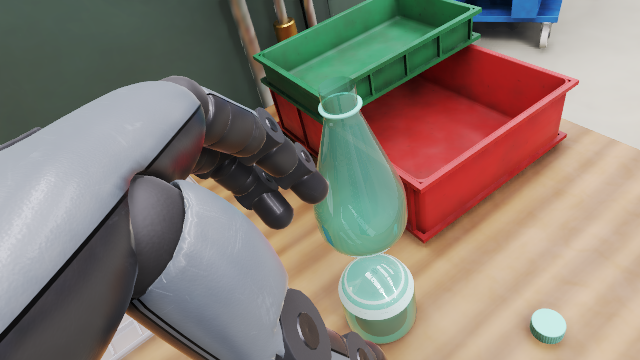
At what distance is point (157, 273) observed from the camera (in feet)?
0.271

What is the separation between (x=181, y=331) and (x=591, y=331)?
20.23 inches

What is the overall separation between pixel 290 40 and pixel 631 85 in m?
1.940

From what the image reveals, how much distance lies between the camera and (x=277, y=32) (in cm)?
96.5

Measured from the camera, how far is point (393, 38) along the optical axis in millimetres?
798

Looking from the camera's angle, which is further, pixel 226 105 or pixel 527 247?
pixel 527 247

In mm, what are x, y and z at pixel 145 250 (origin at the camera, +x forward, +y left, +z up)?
(80, 32, -13)

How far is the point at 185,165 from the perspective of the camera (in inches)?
4.24

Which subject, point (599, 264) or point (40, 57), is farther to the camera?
point (40, 57)

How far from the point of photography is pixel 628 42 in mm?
2249

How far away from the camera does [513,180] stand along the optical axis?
645 mm

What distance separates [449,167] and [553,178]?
0.671ft

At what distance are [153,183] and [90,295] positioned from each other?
2.8cm

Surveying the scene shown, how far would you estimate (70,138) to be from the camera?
0.081 metres

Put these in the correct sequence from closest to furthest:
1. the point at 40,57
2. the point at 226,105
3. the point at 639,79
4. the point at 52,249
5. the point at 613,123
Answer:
the point at 52,249 → the point at 226,105 → the point at 40,57 → the point at 613,123 → the point at 639,79

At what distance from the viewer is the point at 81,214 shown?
0.223ft

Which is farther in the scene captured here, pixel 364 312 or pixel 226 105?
pixel 364 312

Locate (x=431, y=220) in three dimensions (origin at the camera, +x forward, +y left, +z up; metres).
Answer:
(0.579, -0.147, -0.053)

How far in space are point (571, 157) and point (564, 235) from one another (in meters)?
0.155

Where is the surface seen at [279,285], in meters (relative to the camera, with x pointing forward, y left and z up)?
(0.098, 0.009, -0.024)

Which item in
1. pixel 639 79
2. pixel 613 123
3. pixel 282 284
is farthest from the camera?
pixel 639 79

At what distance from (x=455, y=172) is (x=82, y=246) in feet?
1.743

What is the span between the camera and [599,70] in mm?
2127
